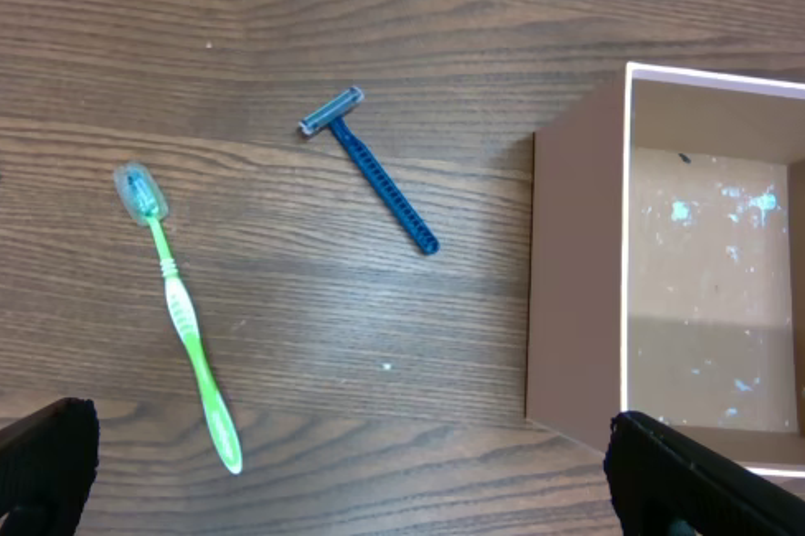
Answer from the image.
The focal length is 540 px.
Prompt: Tell me which way, left or right, the TCP should go for the green plastic toothbrush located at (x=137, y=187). Return JSON.
Response: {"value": "left"}

Prompt: Camera distance of the green plastic toothbrush? In centimetres, please. A rough figure will do. Return JSON.
Response: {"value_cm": 30}

